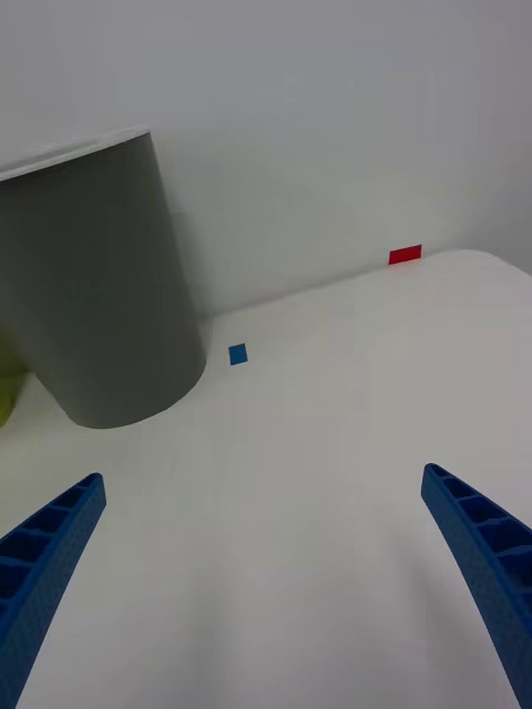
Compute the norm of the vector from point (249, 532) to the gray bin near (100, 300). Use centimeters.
About 20.6 cm.
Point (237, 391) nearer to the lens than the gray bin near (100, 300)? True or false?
false
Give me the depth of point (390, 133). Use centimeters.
I'd estimate 48.1 cm.
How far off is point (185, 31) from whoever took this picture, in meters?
Looks like 0.397 m.
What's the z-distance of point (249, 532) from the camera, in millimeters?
Looks like 286 mm.
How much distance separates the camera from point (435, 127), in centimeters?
Estimated at 48.6 cm.
